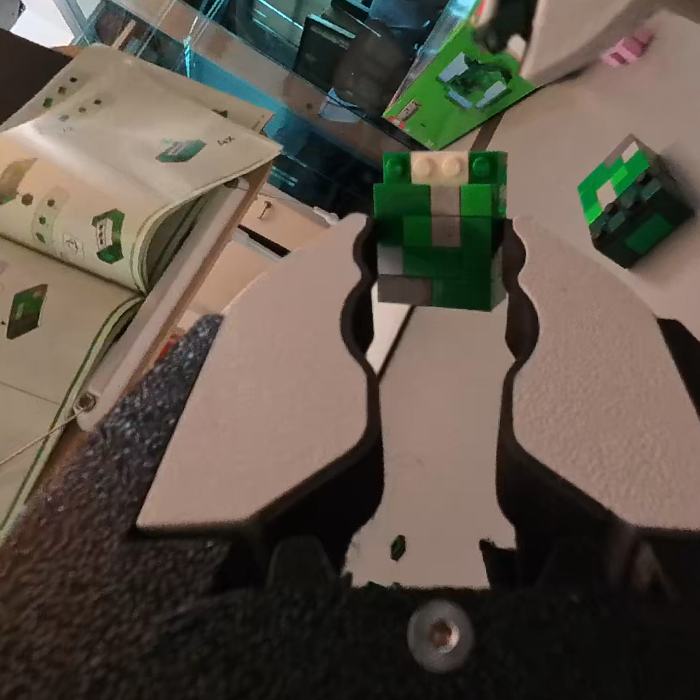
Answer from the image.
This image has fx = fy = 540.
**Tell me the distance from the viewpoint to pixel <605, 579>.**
approx. 6.5 centimetres

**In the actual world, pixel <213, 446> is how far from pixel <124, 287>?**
approx. 37.7 centimetres

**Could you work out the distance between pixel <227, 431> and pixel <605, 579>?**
approx. 5.1 centimetres

